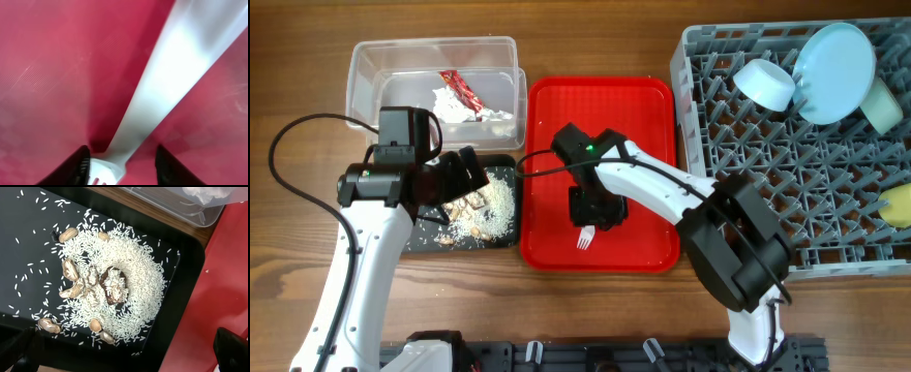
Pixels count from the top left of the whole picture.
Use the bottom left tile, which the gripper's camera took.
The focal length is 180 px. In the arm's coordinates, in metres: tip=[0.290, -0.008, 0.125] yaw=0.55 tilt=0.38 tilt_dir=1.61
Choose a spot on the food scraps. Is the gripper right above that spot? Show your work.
Food scraps: pixel (109, 284)
Where the gripper would land: (109, 292)
Gap right in the picture ≈ -0.001 m
Gap up in the picture ≈ 0.009 m
Picture right, in the arm's axes = (cos(yaw), sin(yaw)) = (cos(0.55), sin(0.55)) = (0.853, 0.523)
Picture up, in the arm's axes = (-sin(yaw), cos(yaw)) = (-0.523, 0.853)
Move = gap right · picture right + gap up · picture up = -0.001 · (0.853, 0.523) + 0.009 · (-0.523, 0.853) = (-0.006, 0.007) m
Target = tip + move = (0.290, -0.008) + (-0.006, 0.007) = (0.284, -0.001) m
Distance to move = √((-0.006)² + 0.007²) = 0.009 m
Lined up (within 0.02 m)? 0.009 < 0.02, so yes
